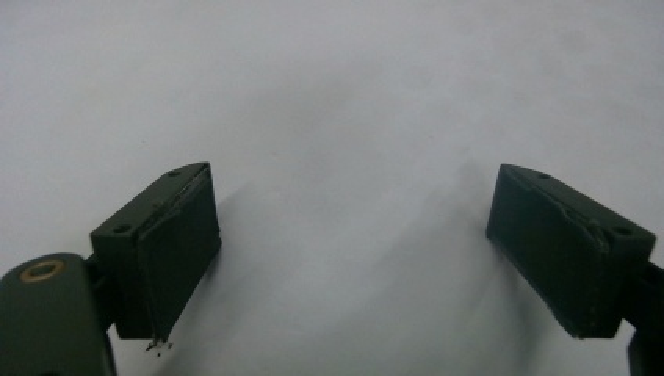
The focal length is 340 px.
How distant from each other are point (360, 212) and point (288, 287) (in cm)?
3.1

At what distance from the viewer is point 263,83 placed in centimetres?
12.6

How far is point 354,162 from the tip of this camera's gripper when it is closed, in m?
0.016

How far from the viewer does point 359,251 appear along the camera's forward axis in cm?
10.2

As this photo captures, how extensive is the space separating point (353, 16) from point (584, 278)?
125 millimetres

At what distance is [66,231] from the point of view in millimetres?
102

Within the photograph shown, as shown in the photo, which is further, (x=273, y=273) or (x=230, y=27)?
(x=230, y=27)

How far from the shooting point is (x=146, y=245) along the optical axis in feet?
0.203

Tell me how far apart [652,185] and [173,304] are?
5.81 inches

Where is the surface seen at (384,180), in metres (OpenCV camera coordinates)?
(0.017, -0.002, 0.111)

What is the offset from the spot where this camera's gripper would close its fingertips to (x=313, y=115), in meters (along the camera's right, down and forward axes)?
(-0.016, -0.034, 0.008)

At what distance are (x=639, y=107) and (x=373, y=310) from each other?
4.92 inches

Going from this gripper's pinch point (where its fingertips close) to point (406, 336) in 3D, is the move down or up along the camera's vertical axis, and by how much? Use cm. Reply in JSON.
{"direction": "down", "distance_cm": 3.3}

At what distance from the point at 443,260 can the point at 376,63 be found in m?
0.078

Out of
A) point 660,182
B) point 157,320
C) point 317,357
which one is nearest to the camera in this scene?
point 157,320

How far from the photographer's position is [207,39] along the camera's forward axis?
0.443 feet

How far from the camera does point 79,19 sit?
138mm

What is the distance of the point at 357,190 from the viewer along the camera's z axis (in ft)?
0.360

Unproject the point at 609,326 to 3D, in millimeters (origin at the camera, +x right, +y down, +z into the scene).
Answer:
(51, 26, 62)

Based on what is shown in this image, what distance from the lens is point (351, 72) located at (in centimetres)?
12.9

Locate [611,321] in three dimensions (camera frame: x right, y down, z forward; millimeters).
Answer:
(51, 25, 62)

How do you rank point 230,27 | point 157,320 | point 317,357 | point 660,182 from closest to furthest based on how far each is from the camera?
point 157,320 → point 317,357 → point 660,182 → point 230,27

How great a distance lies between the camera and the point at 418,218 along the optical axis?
10.6cm

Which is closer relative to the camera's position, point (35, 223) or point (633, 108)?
point (35, 223)

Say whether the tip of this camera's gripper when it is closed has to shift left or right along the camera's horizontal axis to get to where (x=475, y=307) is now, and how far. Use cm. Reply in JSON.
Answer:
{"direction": "right", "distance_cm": 3.1}

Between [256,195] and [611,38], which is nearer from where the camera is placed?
[256,195]

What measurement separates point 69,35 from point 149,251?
12.5 cm
